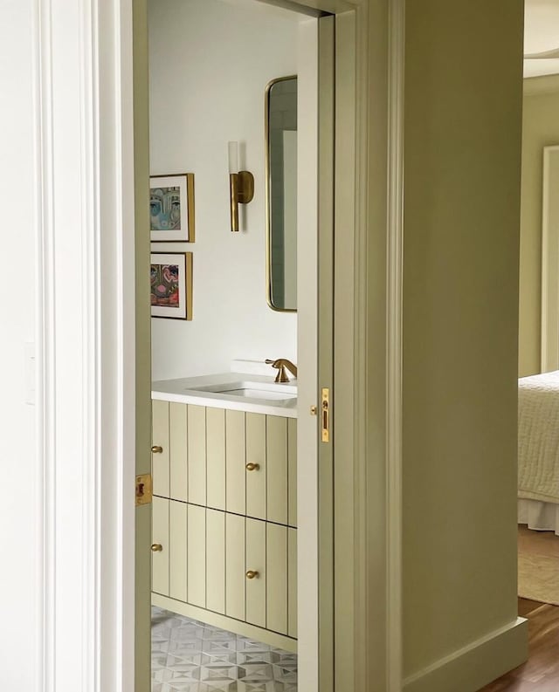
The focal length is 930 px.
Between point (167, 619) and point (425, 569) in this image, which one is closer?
point (425, 569)

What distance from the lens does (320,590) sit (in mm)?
2631

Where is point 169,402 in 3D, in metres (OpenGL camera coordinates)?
(-0.41, -0.21, -3.46)

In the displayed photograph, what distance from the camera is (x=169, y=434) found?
3.47 metres

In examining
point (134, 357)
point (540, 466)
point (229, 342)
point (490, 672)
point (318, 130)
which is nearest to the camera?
point (134, 357)

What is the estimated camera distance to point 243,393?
380cm

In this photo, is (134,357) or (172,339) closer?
(134,357)

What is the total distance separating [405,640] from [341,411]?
30.2 inches

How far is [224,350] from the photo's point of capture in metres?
4.08

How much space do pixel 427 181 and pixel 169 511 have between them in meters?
1.59

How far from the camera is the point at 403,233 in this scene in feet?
8.77

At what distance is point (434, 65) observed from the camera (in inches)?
108

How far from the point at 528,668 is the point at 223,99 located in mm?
2560

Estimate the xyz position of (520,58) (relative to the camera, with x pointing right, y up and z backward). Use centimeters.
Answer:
(82, 98, -316)

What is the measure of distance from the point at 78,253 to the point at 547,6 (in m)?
3.95

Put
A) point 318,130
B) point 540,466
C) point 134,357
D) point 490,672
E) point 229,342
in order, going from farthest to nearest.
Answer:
1. point 540,466
2. point 229,342
3. point 490,672
4. point 318,130
5. point 134,357

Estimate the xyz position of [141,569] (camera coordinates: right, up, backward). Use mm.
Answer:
(-273, -442, -1835)

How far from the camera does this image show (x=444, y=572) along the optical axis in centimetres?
294

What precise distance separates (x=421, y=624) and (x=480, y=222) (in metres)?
1.29

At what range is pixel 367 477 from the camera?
258 centimetres

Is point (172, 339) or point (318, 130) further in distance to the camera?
point (172, 339)

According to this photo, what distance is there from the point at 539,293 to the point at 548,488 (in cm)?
285

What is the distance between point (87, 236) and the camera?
1692 mm
